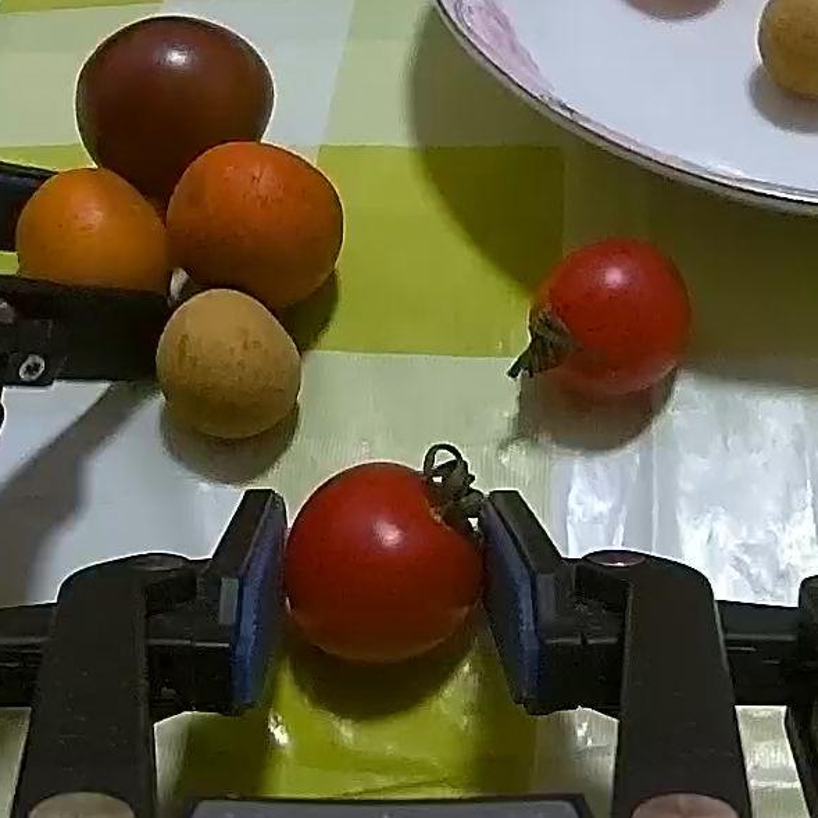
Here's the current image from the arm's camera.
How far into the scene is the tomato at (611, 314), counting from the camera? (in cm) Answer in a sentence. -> The tomato at (611, 314) lies at roughly 16.8 centimeters from the camera.
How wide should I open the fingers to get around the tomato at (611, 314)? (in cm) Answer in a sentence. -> The breadth of the tomato at (611, 314) is about 2.7 centimeters.
